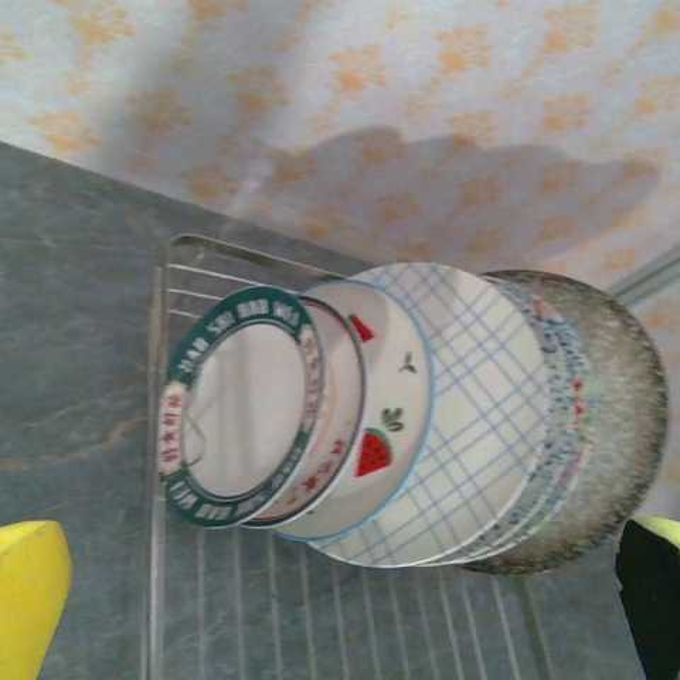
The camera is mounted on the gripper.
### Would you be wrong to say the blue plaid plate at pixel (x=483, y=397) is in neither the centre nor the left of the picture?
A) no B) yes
A) no

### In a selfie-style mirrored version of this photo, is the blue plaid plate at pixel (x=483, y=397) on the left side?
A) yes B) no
A) yes

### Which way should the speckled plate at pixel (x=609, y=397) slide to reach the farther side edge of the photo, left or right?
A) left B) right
A) left

